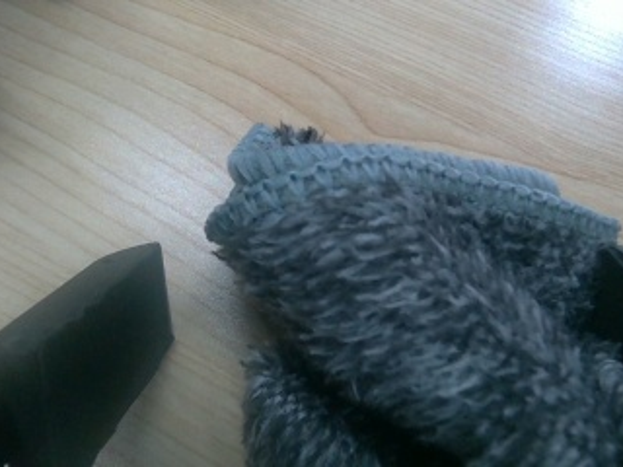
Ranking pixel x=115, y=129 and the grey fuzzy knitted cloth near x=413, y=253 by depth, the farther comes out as pixel x=115, y=129.
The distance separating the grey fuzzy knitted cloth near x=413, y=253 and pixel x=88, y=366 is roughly 52 mm.
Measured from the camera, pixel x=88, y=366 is 65 mm away.
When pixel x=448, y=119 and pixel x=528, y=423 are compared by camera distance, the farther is pixel x=448, y=119.
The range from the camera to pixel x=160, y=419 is 91 mm.
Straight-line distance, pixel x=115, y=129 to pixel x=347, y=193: 88 mm.
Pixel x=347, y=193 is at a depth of 66 mm.
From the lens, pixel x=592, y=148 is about 118 mm away.
